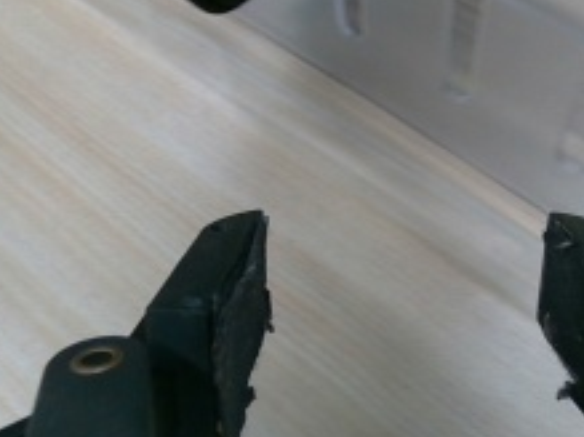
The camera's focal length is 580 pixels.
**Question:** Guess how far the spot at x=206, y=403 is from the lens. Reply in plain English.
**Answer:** Measured from the camera, the spot at x=206, y=403 is 7.5 cm away.

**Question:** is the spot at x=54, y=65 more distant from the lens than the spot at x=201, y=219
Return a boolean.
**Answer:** true

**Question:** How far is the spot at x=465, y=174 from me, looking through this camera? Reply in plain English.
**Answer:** The spot at x=465, y=174 is at a depth of 18.8 cm.

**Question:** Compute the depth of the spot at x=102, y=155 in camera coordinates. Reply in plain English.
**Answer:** The image puts the spot at x=102, y=155 at a depth of 20.1 cm.

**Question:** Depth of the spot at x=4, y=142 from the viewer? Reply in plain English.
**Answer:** Looking through the camera, the spot at x=4, y=142 is about 20.7 cm away.

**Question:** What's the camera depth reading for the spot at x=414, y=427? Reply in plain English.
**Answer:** The range from the camera to the spot at x=414, y=427 is 15.2 cm.

